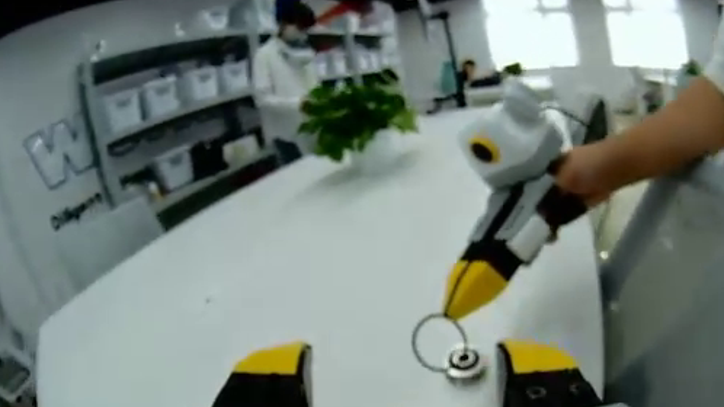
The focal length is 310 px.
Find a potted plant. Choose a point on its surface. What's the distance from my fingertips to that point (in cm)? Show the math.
Where the fingertips would meet: at (404, 347), depth ≈ 11.6 cm
Potted plant: at (352, 119), depth ≈ 85.5 cm
Ahead = object depth − fingertip depth = 85.5 − 11.6 = 73.9 cm
Right of the fingertips ≈ -12.7 cm
Down from the fingertips ≈ -29.2 cm
Distance = √(ahead² + right² + down²) = √(73.9² + (-12.7)² + (-29.2)²) = 80.5 cm
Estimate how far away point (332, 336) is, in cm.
35.2
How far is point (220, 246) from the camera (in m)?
0.672
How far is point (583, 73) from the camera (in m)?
3.801
